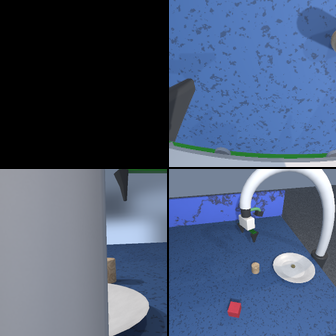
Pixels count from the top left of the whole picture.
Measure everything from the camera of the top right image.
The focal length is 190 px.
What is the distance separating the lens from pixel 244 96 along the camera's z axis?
12.32 inches

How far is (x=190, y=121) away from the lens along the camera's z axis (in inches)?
14.16

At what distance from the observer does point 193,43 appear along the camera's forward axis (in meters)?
0.275

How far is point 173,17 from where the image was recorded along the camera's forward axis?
0.257 metres

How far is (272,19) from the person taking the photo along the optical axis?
0.798 feet

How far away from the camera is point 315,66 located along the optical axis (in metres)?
0.273

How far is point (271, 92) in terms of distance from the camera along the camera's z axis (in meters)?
0.304

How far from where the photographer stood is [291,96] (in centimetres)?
30.5
